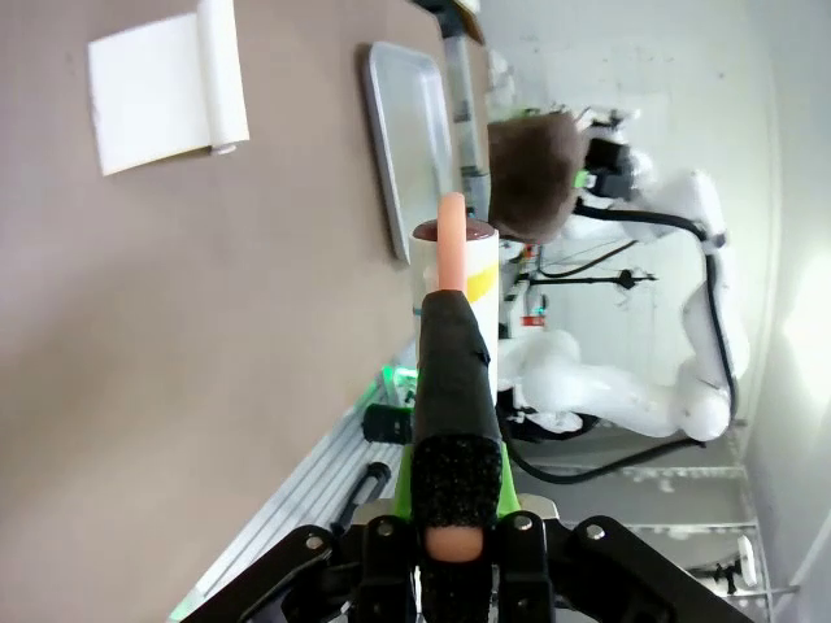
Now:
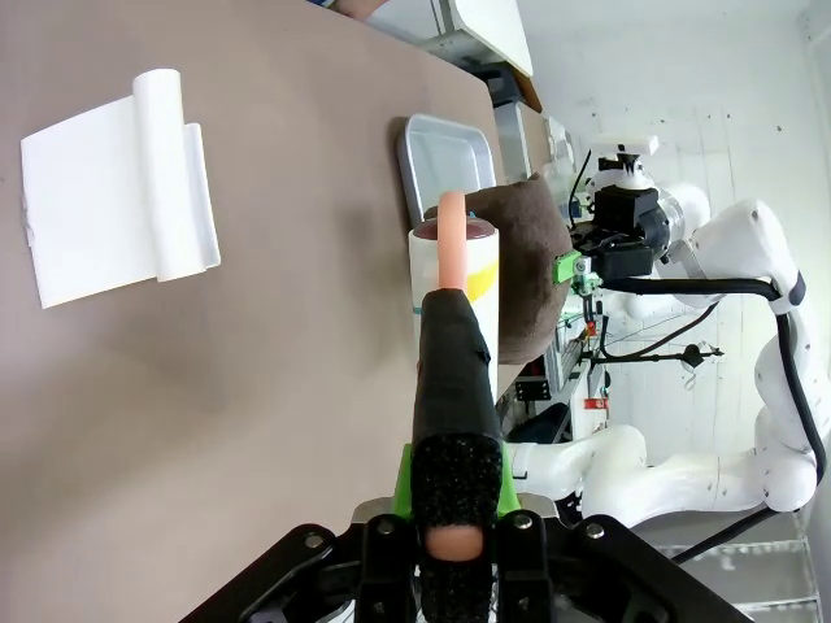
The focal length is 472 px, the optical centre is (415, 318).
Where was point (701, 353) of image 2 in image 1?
[634, 278]
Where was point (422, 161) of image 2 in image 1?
[381, 81]
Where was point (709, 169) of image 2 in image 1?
[648, 107]
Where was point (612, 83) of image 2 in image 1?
[556, 22]
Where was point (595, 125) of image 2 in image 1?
[537, 61]
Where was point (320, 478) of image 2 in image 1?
[304, 337]
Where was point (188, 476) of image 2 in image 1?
[207, 321]
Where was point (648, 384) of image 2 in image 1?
[583, 305]
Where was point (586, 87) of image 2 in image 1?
[530, 24]
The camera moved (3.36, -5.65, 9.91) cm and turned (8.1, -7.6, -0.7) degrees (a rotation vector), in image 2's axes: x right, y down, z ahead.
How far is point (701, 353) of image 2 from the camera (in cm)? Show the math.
In image 1: (634, 278)
Lens distortion: too large to triangulate
Estimated depth ≈ 204.1 cm
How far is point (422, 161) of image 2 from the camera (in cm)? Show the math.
In image 1: (381, 81)
Lens distortion: too large to triangulate
Estimated depth ≈ 61.7 cm
